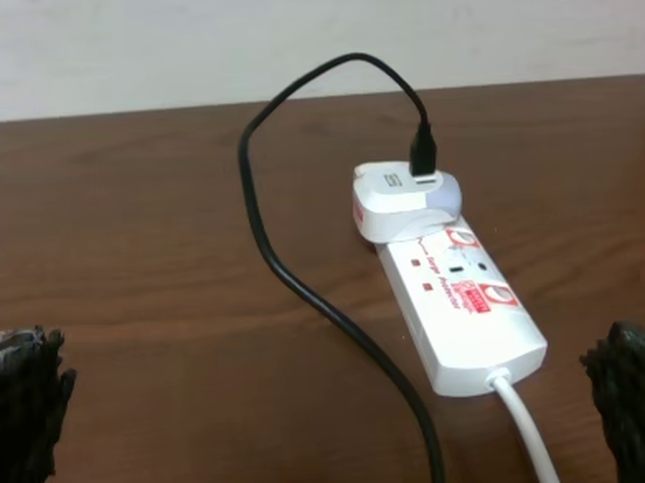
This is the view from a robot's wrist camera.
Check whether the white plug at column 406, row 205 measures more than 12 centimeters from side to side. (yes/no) No
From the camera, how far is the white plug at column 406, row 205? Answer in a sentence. I'd estimate 34.0 centimeters.
